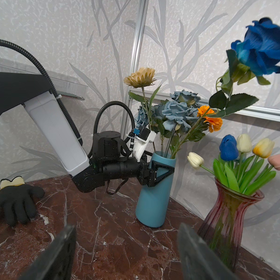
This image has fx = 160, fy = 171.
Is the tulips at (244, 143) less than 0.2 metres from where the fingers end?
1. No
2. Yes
1
